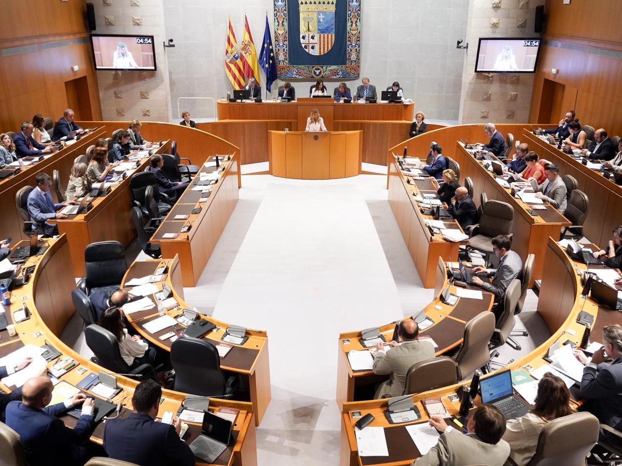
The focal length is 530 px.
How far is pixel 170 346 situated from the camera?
17.2 feet

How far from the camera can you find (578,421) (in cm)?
356

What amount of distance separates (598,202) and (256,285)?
604 cm

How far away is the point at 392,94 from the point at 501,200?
597 cm

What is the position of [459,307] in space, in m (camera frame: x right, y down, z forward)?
(1.66, 0.83, 5.92)

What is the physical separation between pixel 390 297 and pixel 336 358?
5.54 ft

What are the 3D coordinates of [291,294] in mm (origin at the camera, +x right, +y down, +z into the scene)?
(-290, 913, 7831)

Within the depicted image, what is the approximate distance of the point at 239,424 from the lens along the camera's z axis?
13.6ft

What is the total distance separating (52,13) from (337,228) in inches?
388

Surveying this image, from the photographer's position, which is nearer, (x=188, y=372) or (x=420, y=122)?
(x=188, y=372)

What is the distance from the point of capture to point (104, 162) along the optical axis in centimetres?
994

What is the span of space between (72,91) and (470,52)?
12.0 metres

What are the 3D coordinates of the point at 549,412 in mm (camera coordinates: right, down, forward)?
(1701, 1282, 3777)

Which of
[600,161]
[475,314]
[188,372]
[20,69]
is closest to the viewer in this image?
[188,372]

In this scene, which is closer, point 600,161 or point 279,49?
point 600,161

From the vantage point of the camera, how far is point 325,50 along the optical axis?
677 inches

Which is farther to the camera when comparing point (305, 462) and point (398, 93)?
point (398, 93)

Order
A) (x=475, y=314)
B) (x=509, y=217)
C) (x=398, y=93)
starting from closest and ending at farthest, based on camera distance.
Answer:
(x=475, y=314)
(x=509, y=217)
(x=398, y=93)

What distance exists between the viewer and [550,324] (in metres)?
6.92

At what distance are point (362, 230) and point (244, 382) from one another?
553cm

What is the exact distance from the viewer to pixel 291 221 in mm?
10660

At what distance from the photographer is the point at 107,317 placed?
491cm

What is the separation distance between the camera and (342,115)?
14564 millimetres
